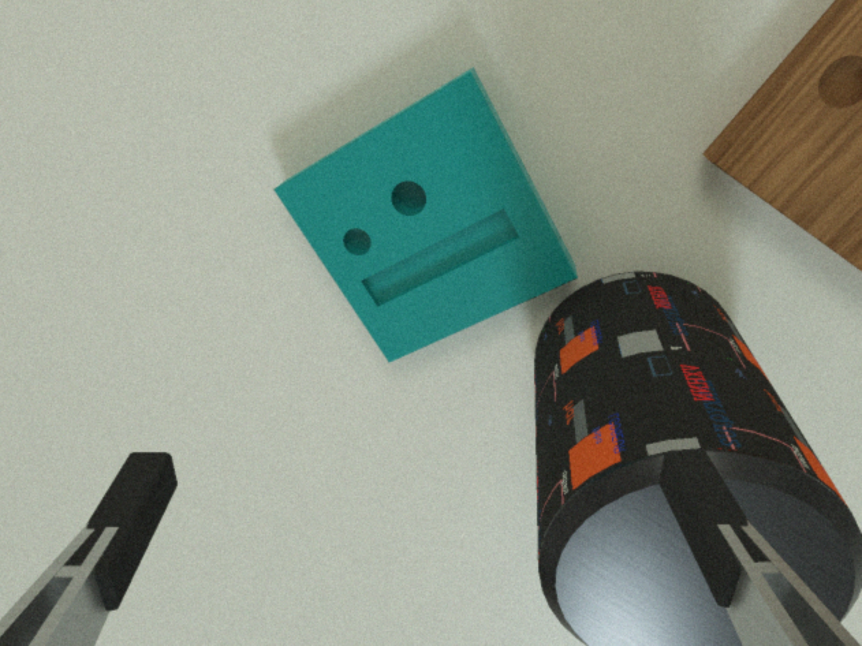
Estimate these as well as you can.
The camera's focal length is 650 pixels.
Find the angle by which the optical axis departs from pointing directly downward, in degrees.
28

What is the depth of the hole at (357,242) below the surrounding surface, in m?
0.006

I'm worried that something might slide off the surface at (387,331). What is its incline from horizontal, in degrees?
0

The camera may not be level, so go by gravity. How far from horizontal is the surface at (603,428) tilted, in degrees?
90

